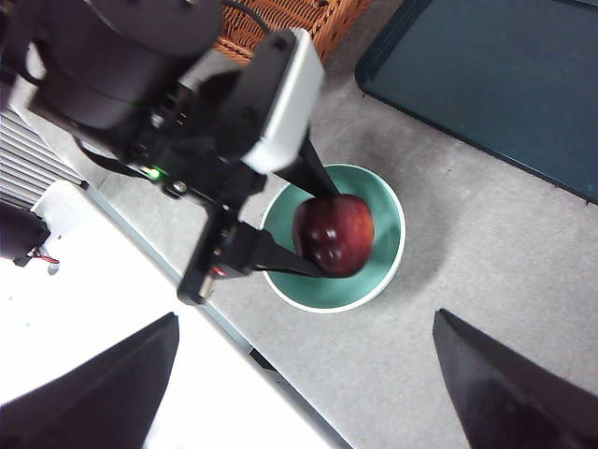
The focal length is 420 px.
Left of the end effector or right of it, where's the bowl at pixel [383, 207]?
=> Right.
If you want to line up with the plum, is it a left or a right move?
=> Right.
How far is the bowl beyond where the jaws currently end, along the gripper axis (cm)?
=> Approximately 21.1 centimetres.
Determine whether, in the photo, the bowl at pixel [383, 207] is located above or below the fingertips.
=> Above.
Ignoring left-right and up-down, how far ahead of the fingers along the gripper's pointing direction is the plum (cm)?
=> Approximately 15.4 centimetres.
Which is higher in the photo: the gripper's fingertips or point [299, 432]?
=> The gripper's fingertips.
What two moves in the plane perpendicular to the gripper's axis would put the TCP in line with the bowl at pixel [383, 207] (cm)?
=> 6.1 centimetres right, 3.7 centimetres down.
